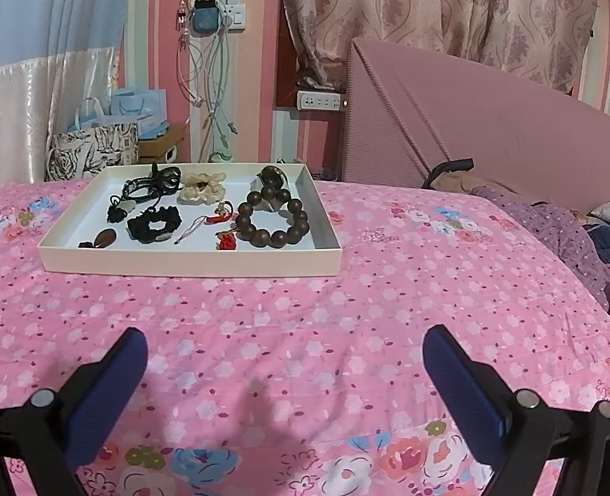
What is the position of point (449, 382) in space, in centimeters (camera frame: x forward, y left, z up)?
(9.0, -4.4, -4.1)

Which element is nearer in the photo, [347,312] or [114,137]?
[347,312]

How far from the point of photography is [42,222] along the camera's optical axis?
36.4 cm

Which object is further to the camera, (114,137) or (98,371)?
(114,137)

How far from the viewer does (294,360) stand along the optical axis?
0.825 feet

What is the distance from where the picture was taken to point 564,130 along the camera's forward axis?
1079 mm

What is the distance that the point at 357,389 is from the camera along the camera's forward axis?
0.232 metres

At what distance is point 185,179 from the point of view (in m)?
0.454

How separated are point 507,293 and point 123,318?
0.392 m

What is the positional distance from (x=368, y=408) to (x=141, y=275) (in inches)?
9.62

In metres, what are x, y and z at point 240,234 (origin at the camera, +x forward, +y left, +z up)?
(0.392, 0.076, 0.016)

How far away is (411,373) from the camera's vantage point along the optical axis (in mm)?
244

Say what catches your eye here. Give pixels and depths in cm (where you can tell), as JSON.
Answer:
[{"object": "shallow white tray", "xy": [190, 261], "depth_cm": 30.9}, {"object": "patterned bag", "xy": [92, 149], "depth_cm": 65.4}, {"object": "black cord necklace", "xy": [146, 190]}, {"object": "red charm", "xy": [226, 242]}, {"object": "headboard", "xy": [501, 133], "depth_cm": 104.7}, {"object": "black scrunchie", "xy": [155, 223], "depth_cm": 39.2}]

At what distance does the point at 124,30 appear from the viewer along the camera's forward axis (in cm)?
83.2

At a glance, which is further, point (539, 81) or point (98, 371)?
point (539, 81)

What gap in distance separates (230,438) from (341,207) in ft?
1.118

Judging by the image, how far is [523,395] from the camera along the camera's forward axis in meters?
0.067

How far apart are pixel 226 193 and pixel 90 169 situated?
451 millimetres
